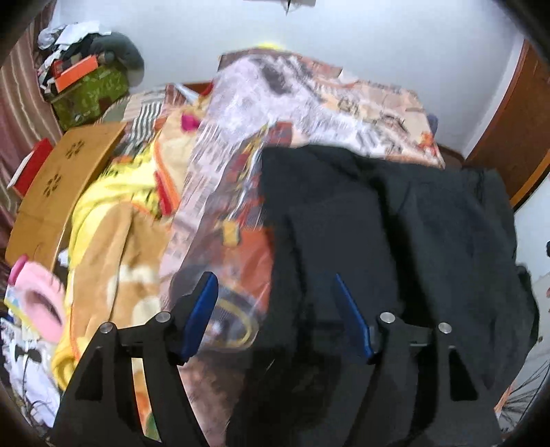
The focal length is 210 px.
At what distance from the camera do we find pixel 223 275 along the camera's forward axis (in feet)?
0.832

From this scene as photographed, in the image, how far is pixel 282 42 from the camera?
944 millimetres

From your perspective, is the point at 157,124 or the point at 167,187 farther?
the point at 157,124

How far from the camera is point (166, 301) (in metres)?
0.232

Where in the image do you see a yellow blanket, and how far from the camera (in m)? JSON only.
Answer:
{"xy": [113, 193], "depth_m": 0.248}

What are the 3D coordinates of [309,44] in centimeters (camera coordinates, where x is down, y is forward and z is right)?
(-109.8, 94.9, 20.8)

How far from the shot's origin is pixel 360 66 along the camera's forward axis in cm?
104.8

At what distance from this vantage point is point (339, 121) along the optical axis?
1.200 feet

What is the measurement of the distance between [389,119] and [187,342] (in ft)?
2.359

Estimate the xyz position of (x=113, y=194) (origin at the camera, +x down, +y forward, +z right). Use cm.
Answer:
(-4.2, 24.7, -24.5)

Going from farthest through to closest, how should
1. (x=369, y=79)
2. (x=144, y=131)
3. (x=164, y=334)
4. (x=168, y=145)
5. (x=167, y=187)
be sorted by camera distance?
(x=369, y=79)
(x=144, y=131)
(x=168, y=145)
(x=167, y=187)
(x=164, y=334)

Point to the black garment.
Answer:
[395,241]

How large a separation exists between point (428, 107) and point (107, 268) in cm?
205.1

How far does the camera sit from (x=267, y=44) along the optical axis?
95.4 centimetres

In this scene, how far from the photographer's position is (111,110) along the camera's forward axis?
0.613 metres

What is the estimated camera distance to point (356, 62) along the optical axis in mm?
1021

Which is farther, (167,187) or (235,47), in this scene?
(235,47)

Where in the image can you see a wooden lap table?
[58, 182]

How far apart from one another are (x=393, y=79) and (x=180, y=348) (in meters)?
1.722

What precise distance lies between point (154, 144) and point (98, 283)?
0.957 ft
